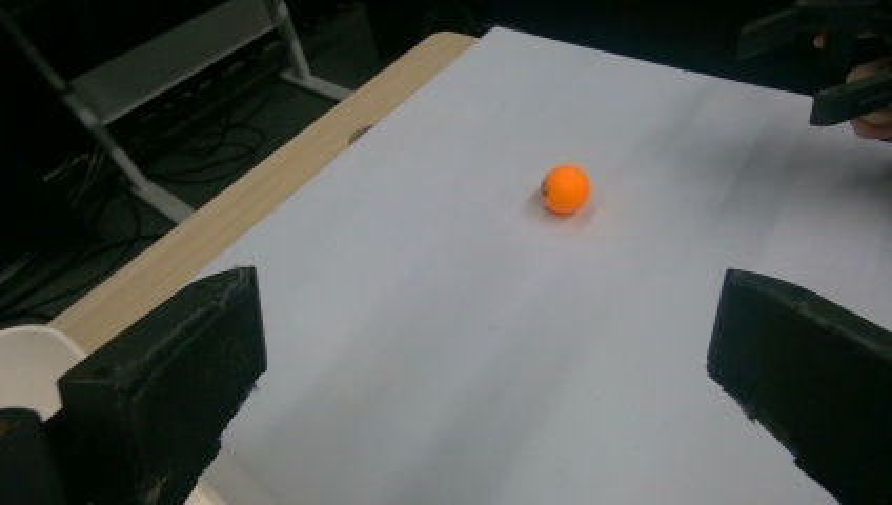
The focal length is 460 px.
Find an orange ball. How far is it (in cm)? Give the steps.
Pixel: (564, 184)
Opposite edges: (541, 190), (588, 190)
Apparent size = 588 - 541 = 47 px
Physical size: about 3.7 cm
Depth = focal length * physical size / apparent size = 460 * 3.7 / 47 = 36.2 cm
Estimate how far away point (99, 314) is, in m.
0.42
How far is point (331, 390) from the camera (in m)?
0.33
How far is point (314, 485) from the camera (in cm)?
28.7
